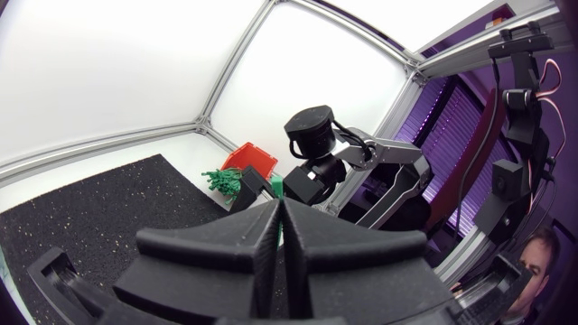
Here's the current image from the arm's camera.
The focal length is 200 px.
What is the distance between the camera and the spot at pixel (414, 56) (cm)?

63.1

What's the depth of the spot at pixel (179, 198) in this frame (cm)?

49.4

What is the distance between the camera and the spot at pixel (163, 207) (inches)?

17.0

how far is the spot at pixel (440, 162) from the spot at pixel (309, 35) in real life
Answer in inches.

102.6

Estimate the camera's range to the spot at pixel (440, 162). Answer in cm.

219.5

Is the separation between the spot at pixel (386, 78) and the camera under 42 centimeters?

no

